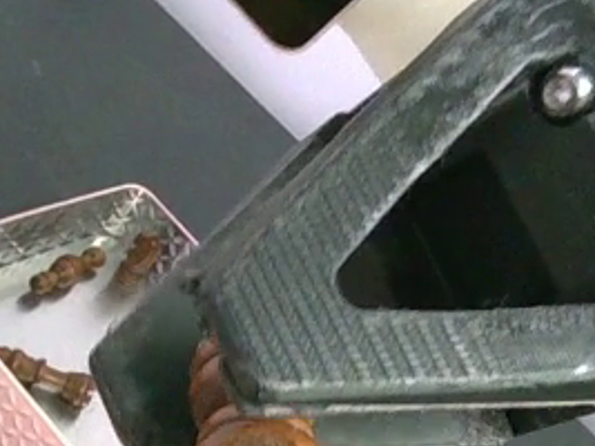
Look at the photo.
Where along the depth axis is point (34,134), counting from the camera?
59.7 centimeters from the camera.
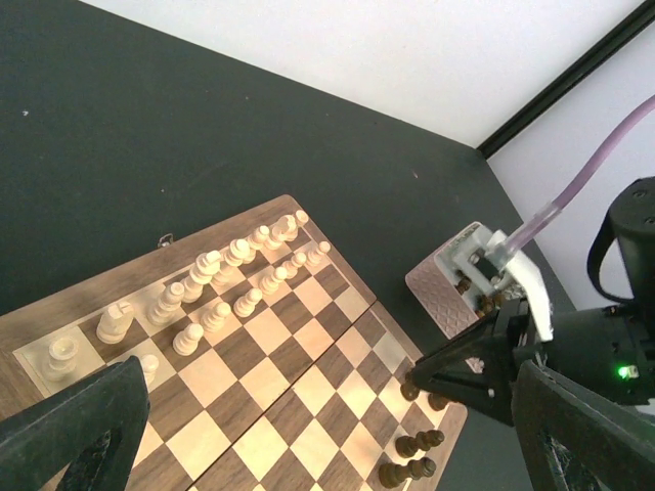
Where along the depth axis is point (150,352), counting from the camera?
25.9 centimeters from the camera.
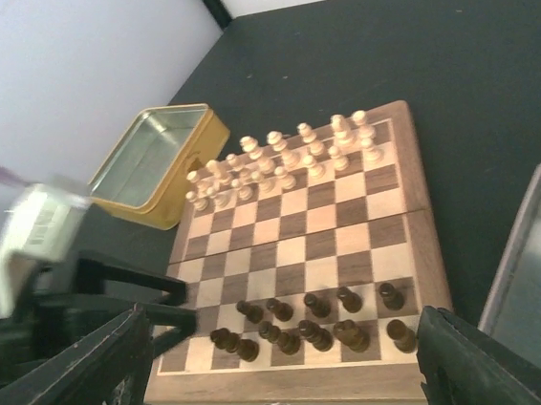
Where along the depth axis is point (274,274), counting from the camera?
35.4 centimeters from the camera.
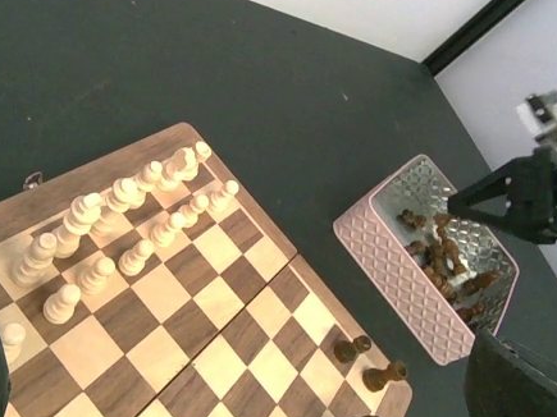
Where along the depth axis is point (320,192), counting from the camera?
51.9 centimeters from the camera.
